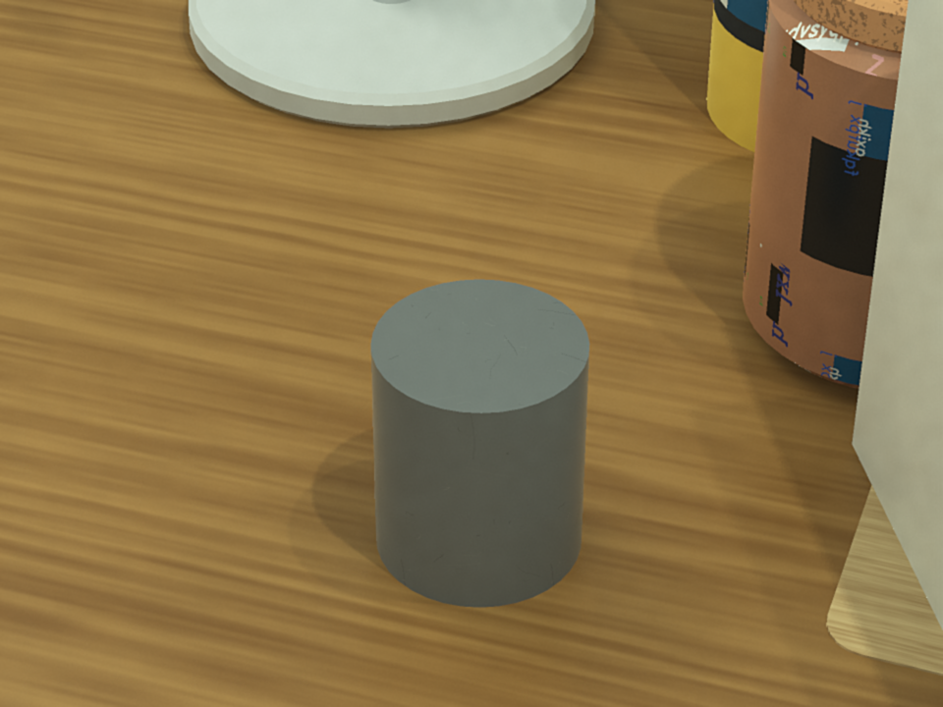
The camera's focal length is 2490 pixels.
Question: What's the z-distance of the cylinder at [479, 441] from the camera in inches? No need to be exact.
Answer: 25 in

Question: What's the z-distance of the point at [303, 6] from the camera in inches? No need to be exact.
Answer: 36 in

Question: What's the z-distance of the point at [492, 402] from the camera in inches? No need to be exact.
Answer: 25 in

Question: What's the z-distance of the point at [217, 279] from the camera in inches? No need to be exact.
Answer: 31 in

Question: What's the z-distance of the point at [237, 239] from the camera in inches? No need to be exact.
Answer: 32 in

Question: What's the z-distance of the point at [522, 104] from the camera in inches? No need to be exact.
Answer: 35 in

